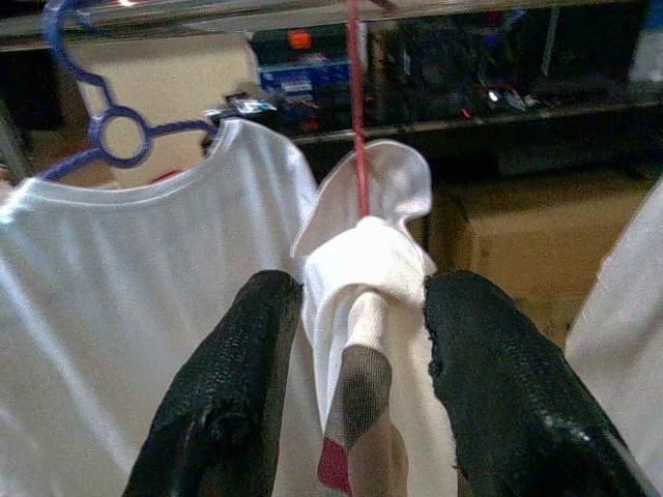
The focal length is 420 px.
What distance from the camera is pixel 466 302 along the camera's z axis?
8.2 centimetres

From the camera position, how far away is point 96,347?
34.3 cm

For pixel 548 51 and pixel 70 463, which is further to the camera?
pixel 548 51

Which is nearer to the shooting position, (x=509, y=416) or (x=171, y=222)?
(x=509, y=416)

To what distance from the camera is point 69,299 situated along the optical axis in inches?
12.66

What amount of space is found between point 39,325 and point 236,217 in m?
0.171

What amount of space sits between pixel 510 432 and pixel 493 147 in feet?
2.849

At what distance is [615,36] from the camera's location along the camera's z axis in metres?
0.844

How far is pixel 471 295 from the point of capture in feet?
0.275

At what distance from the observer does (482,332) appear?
0.075 meters

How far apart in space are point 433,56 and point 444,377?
0.979 meters

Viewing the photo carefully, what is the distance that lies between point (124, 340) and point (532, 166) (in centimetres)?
96.3

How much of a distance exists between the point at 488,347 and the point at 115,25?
27.5cm

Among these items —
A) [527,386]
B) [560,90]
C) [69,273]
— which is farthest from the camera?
[560,90]

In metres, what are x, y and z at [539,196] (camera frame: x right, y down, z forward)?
(0.489, -0.109, 0.968)

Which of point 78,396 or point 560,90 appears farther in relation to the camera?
point 560,90

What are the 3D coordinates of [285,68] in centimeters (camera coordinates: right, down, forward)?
(-11.5, -45.2, 107.9)

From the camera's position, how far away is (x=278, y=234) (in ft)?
1.232

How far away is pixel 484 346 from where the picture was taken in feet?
0.237

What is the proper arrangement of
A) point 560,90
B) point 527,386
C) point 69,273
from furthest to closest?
point 560,90
point 69,273
point 527,386

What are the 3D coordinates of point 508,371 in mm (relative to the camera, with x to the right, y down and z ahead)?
(28, 20, 66)

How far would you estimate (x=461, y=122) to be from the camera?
32.39 inches
